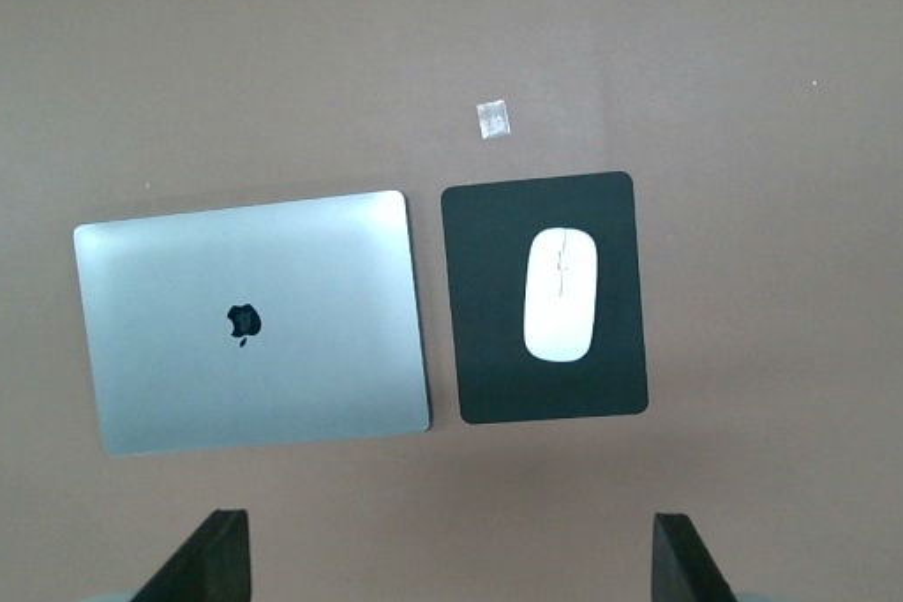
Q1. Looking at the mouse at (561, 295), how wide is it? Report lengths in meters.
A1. 0.058

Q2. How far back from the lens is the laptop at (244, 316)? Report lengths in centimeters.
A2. 59.9

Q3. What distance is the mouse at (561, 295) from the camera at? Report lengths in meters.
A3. 0.580

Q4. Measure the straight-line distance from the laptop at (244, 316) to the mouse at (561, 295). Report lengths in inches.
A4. 10.9

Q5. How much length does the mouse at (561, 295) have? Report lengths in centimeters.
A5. 11.4

